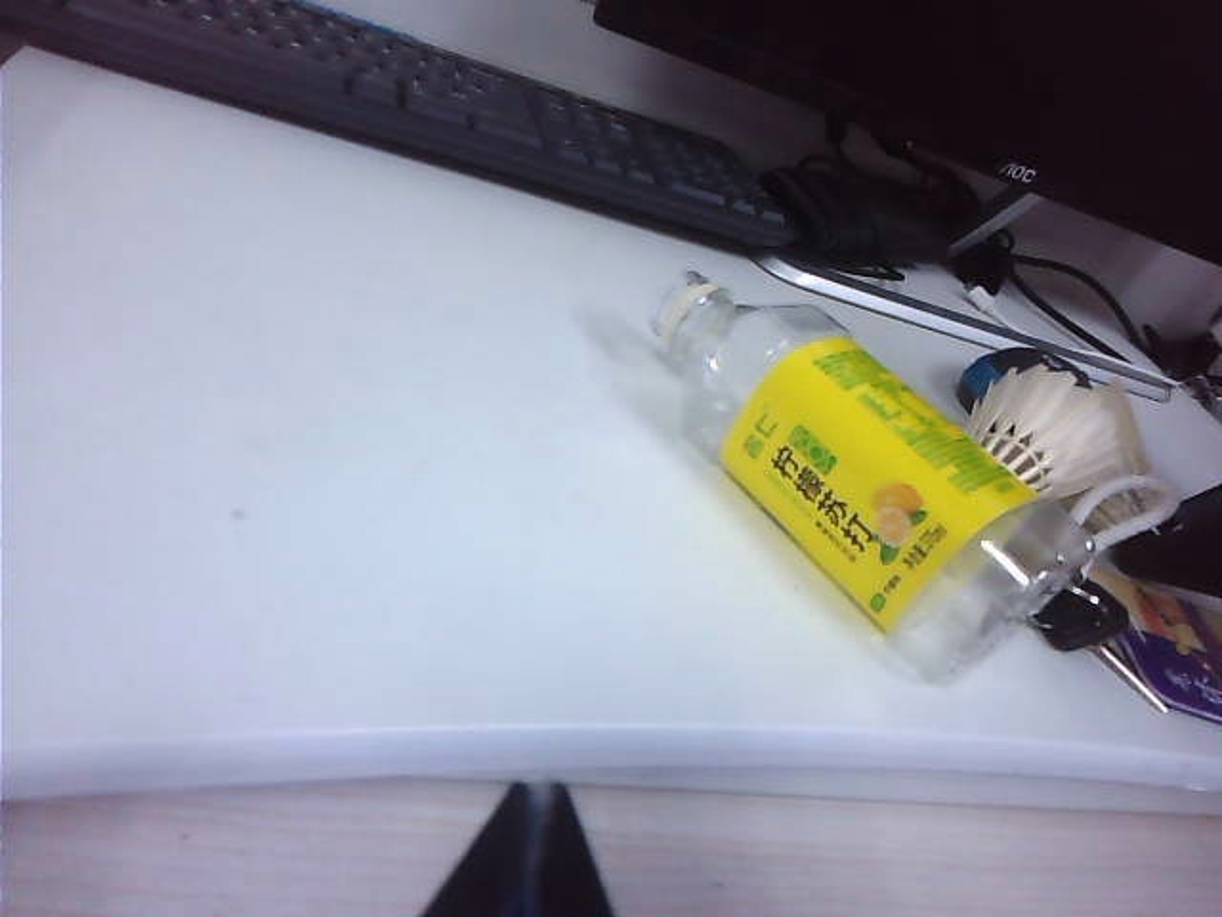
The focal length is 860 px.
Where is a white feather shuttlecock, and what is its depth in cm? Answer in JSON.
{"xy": [1054, 430], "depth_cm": 34.1}
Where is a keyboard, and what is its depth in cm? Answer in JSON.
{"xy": [308, 65], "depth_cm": 39.2}
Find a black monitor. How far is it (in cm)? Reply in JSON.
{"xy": [1083, 104], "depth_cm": 50.6}
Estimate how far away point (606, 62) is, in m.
0.538
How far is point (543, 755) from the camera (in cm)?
20.5
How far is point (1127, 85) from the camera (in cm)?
50.2
